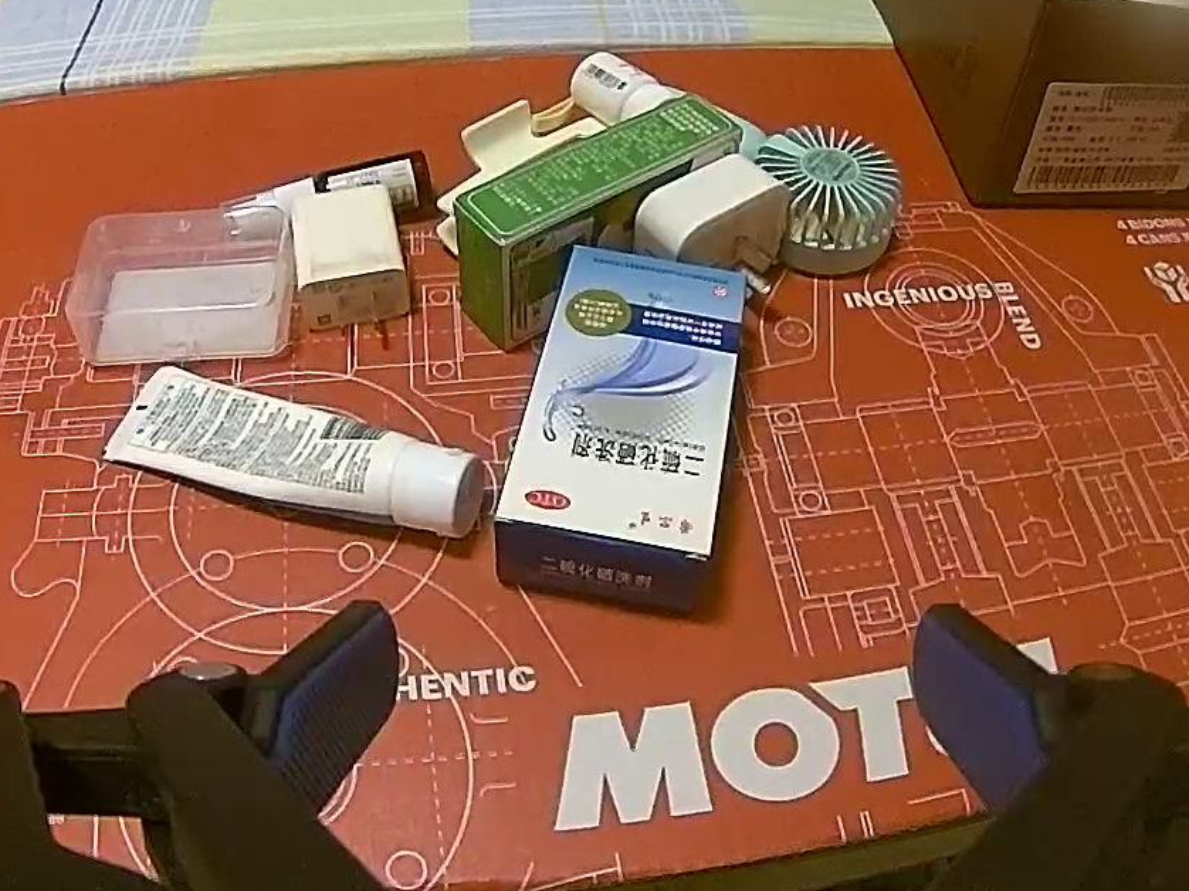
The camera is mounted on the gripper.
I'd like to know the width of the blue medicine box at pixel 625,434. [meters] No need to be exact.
Approximately 0.06 m.
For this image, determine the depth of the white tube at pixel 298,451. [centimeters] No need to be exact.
Approximately 34 cm.
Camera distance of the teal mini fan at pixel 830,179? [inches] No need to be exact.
Approximately 17 in.
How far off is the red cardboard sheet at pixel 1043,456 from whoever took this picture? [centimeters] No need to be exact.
Approximately 38 cm.
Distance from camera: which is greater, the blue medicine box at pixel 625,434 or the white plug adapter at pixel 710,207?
The white plug adapter.
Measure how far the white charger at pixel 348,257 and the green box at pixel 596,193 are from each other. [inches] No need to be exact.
Approximately 4 in.
